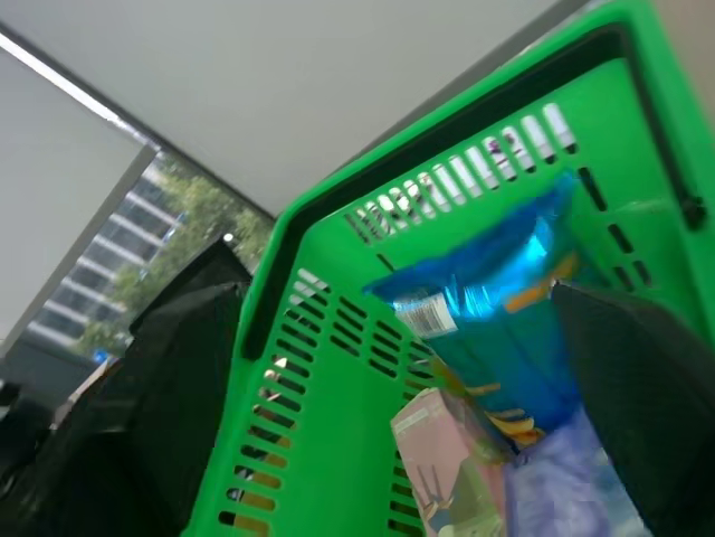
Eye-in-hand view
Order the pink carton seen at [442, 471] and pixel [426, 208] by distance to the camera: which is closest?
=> Going with the pink carton seen at [442, 471].
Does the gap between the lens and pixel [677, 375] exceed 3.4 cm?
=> yes
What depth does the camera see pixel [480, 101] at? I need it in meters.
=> It's about 0.22 m away.
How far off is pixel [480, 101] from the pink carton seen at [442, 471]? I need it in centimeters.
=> Somewhere around 20 cm.
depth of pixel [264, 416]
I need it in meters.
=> It's roughly 0.26 m from the lens.
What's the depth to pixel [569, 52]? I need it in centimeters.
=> I'd estimate 19 cm.
